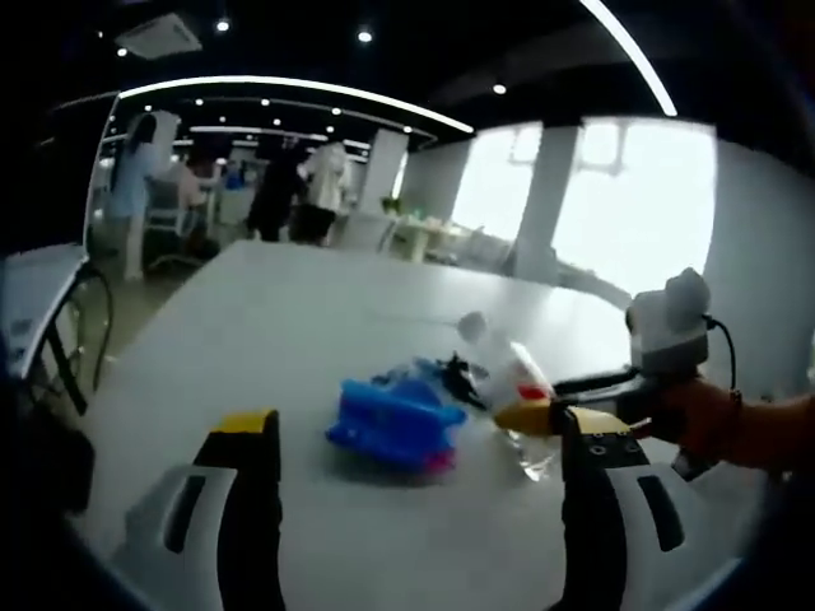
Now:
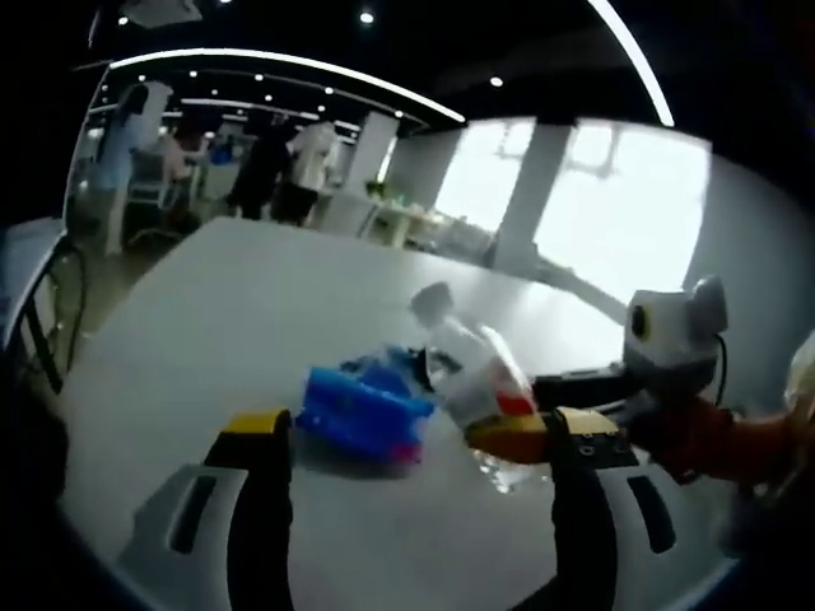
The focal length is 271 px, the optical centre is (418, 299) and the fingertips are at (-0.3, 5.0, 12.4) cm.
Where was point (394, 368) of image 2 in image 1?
[423, 380]
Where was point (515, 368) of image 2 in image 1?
[539, 373]
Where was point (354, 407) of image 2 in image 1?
[387, 420]
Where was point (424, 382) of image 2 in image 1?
[457, 393]
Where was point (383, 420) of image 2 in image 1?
[416, 430]
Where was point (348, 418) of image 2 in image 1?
[382, 430]
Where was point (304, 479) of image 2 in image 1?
[339, 490]
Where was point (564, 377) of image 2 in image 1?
[584, 379]
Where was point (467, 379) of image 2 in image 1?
[493, 386]
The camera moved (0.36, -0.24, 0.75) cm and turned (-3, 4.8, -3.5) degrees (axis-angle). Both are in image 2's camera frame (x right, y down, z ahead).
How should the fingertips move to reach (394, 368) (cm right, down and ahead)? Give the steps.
Same point in image 1: (423, 380)
Lens distortion: small
Corrected for the turn = (423, 380) rotated by (3, -4.8, 3.5) degrees = (396, 364)
Parallax in y = 364 - 368 = -4 px, too small to triangulate
Depth by eye ~ 37.8 cm
Right of the camera ~ -3.5 cm
Down from the camera ~ 9.8 cm
From the fingertips = (right, down, depth) - fingertips = (-3.5, 9.8, 37.8) - (-0.3, 5.0, 12.4) = (-3.2, 4.8, 25.4) cm
Between the fingers? no
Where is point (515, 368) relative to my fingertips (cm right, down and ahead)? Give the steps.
Same point in image 1: (539, 373)
Lens distortion: too large to triangulate
Depth by eye ~ 16.6 cm
Right of the camera ~ 6.4 cm
Down from the camera ~ 4.5 cm
From the fingertips = (right, down, depth) - fingertips = (6.4, 4.5, 16.6) - (-0.3, 5.0, 12.4) = (6.7, -0.5, 4.2) cm
Between the fingers? no
